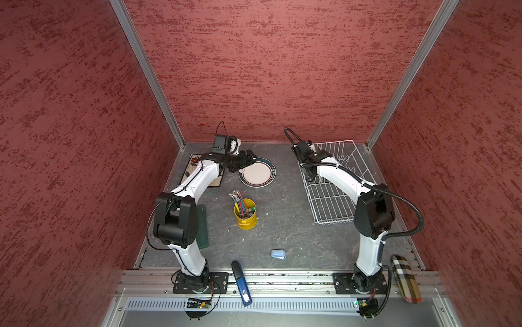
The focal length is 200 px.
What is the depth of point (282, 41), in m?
0.820
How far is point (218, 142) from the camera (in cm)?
72.5
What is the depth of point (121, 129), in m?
0.762
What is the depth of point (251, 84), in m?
0.966
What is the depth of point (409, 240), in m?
0.918
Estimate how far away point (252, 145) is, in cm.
125.2
